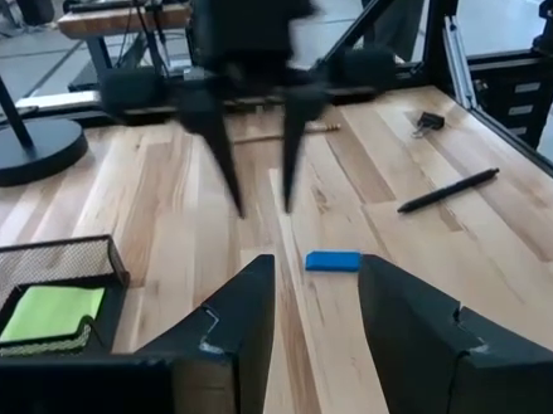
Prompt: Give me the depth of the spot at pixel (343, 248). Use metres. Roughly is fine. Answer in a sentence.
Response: Relative to the camera, the spot at pixel (343, 248) sits at a depth of 0.40 m.

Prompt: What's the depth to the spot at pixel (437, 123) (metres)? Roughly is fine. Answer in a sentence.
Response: From the lens, the spot at pixel (437, 123) is about 0.57 m away.

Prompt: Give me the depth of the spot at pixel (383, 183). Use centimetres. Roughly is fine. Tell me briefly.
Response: The depth of the spot at pixel (383, 183) is 48 cm.

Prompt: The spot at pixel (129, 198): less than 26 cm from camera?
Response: No

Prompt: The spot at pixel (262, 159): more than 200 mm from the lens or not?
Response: Yes

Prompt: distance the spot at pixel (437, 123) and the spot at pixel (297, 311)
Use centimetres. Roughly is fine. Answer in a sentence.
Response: The distance separating the spot at pixel (437, 123) and the spot at pixel (297, 311) is roughly 38 cm.

